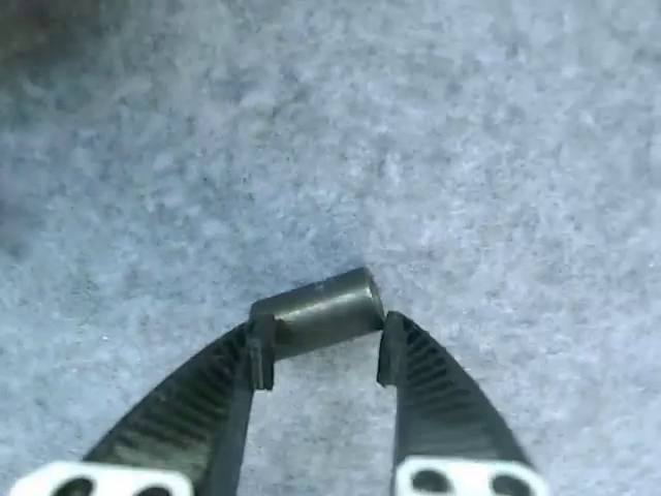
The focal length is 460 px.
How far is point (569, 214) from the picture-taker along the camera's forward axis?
0.125 m

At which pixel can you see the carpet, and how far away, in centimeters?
[516,154], 12.2 centimeters

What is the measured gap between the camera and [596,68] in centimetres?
11.6

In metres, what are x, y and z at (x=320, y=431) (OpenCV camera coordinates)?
(-0.005, 0.058, 0.149)

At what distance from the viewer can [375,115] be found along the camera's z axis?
0.402 feet

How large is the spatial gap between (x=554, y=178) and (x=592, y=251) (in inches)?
0.92

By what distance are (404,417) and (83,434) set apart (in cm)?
12.2

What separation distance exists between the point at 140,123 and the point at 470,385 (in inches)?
4.26

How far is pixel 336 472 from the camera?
15.2 cm

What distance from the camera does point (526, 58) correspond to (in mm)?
116

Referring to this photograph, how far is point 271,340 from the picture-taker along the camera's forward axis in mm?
111

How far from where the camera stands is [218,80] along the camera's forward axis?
0.407 feet

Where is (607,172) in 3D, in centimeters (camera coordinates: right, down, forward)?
(7.0, -2.0, 12.2)

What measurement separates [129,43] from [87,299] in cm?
7.6

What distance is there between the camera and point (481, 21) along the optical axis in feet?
0.378

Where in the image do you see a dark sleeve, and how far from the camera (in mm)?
(317, 307), 121 mm
